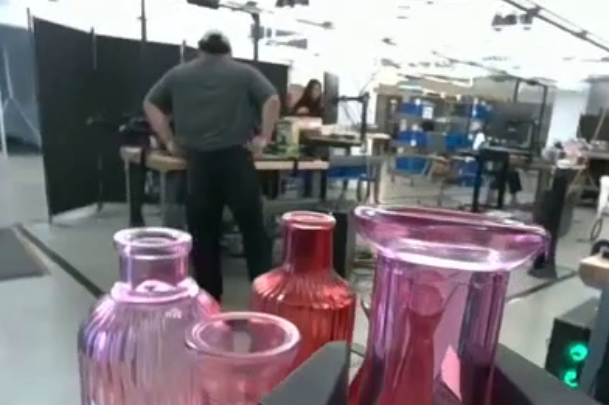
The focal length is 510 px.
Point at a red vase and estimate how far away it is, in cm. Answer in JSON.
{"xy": [303, 292], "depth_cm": 26.7}
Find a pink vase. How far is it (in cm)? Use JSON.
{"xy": [244, 342], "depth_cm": 17.0}
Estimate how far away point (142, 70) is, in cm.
444.5
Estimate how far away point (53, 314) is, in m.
2.702
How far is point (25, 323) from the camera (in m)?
2.569
